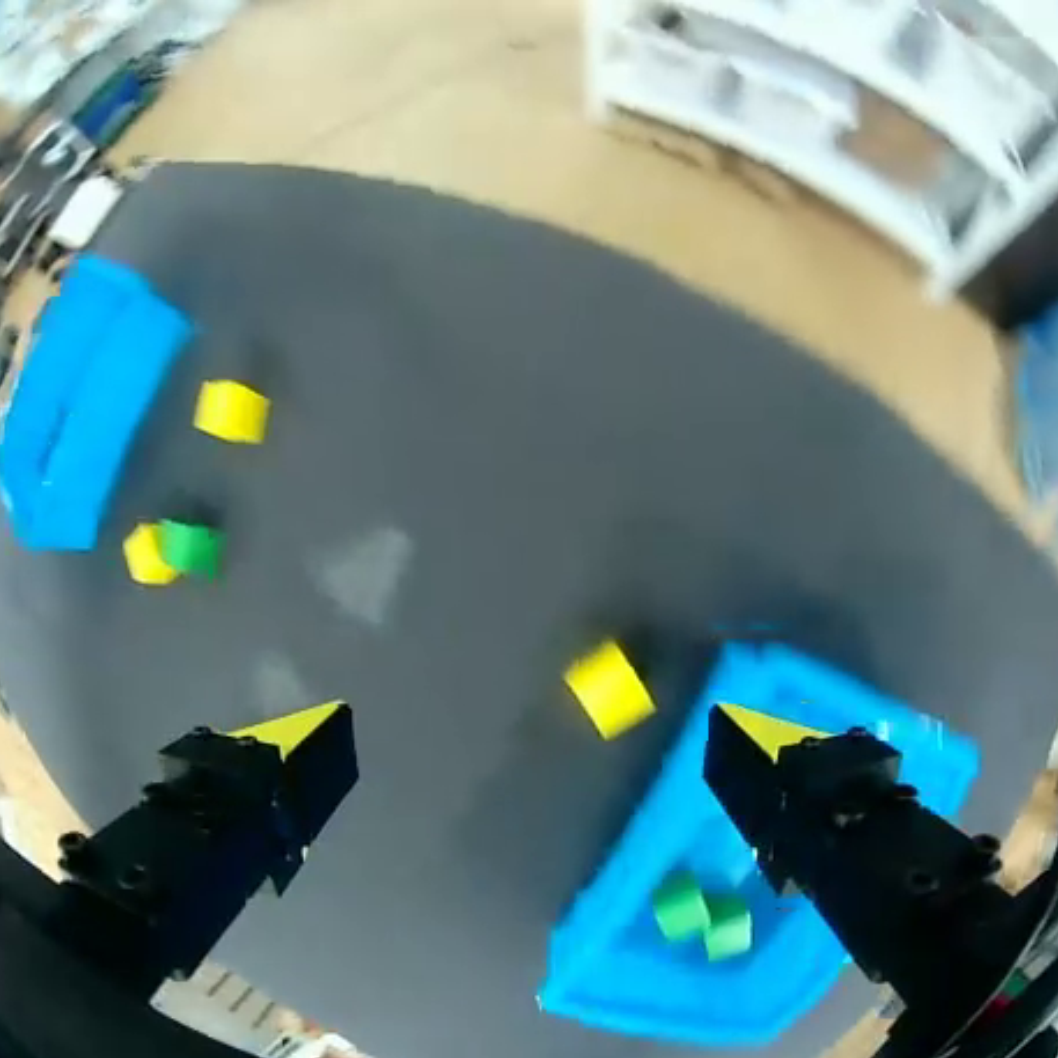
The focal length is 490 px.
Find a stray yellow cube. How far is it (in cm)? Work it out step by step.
Position in the image: (603, 681)
Opposite edges: (585, 707), (635, 674)
Size in pixels = √((635 - 585)² + (707 - 674)²) = 60 px
Real size ≈ 2.9 cm
Depth = focal length × real size / size in pixels = 490 × 2.9 / 60 = 23.7 cm
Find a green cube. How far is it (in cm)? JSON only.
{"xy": [679, 904], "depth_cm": 21.7}
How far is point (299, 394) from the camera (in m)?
0.28
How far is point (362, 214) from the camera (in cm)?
29.2
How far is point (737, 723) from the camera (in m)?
0.10
